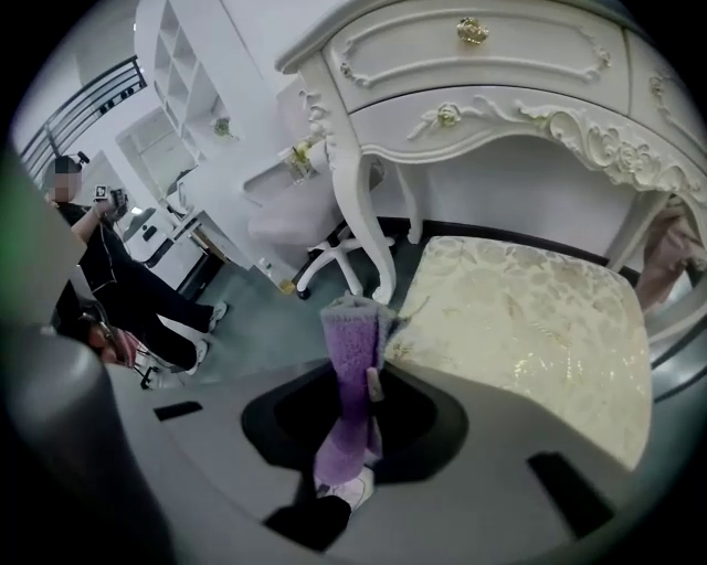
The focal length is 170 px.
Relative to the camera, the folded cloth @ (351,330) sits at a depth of 0.08 m.
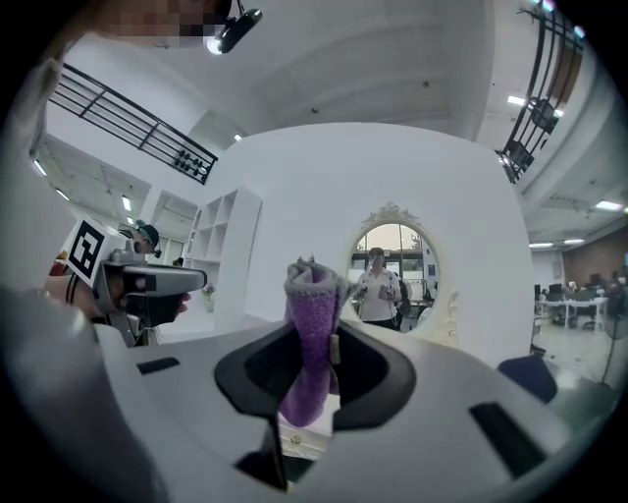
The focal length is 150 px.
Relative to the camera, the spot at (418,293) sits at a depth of 0.60 m.
